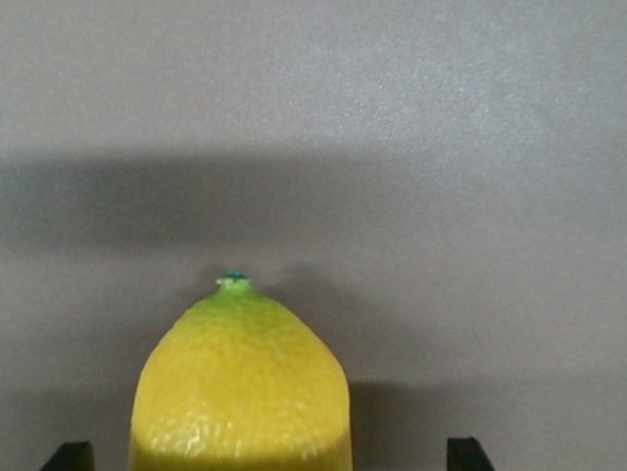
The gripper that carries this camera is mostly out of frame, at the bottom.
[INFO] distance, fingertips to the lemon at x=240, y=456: 1.2 inches
